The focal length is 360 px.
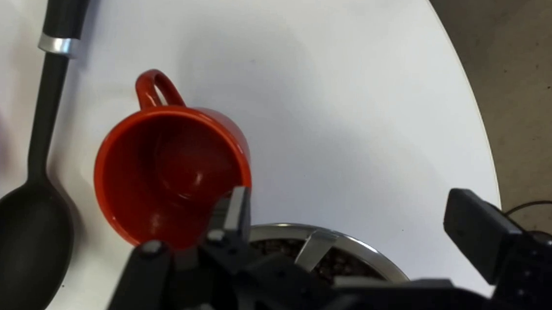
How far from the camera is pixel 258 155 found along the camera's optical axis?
288 millimetres

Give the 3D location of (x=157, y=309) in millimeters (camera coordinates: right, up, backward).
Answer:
(-27, -36, -82)

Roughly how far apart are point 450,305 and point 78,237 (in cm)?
30.3

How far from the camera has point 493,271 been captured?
5.02 inches

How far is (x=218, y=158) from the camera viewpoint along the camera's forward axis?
0.933 ft

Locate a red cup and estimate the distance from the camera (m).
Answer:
(171, 174), 0.288 m

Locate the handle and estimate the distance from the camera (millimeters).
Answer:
(314, 251), 280 millimeters

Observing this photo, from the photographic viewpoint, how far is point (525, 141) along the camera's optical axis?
1040 mm

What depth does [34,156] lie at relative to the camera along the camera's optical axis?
0.879ft

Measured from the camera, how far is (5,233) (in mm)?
275

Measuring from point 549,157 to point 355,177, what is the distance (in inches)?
41.86

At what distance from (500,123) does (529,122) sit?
0.084 metres

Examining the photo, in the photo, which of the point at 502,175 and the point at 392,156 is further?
the point at 502,175

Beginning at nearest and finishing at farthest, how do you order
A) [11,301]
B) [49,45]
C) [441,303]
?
[441,303]
[49,45]
[11,301]

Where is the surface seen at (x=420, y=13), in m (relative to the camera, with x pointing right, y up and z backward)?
(0.106, 0.104, -0.265)

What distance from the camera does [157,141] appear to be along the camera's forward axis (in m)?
0.283

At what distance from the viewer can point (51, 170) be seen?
0.965 feet

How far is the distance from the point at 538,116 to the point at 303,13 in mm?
1057
